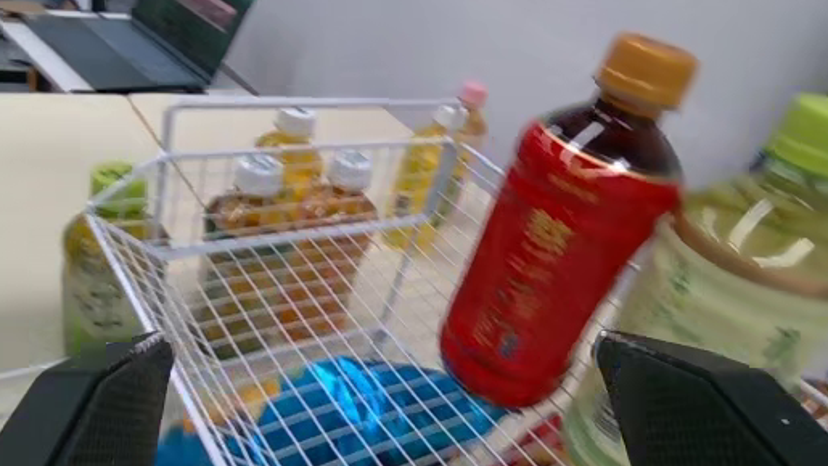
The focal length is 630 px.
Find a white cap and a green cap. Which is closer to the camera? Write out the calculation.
White cap: at (261, 171), depth ≈ 37.9 cm
Green cap: at (811, 138), depth ≈ 17.2 cm
Compare the depths: 17.2 < 37.9
Closer to the camera: green cap
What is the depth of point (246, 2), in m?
1.14
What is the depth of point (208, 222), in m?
0.40
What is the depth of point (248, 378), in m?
0.44
